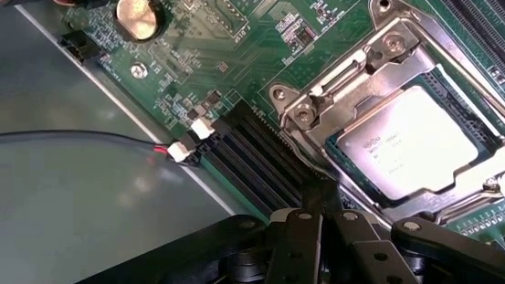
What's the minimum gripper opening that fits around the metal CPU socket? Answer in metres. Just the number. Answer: 0.042
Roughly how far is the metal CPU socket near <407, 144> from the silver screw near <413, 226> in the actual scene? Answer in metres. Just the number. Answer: 0.044
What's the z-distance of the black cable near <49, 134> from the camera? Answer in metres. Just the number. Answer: 0.143
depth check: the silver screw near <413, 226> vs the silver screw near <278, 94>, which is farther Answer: silver screw near <278, 94>
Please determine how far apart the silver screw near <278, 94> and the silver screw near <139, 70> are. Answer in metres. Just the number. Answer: 0.070
